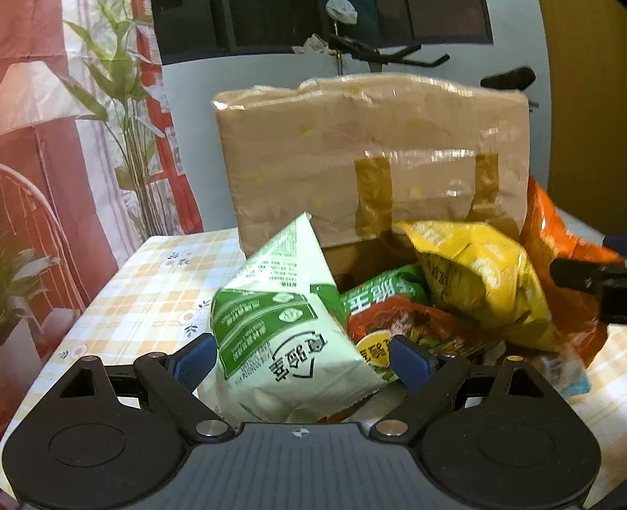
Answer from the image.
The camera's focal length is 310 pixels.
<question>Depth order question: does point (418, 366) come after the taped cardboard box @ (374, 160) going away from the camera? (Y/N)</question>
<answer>N.</answer>
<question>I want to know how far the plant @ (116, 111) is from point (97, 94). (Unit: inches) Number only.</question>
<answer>2.9</answer>
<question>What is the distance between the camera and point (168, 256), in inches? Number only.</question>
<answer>20.1</answer>
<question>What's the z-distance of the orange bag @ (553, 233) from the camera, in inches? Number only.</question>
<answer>6.8</answer>
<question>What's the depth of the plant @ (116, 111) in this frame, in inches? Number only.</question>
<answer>20.4</answer>
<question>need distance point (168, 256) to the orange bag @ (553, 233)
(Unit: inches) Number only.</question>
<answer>21.7</answer>
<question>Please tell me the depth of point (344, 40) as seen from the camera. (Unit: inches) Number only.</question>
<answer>45.8</answer>
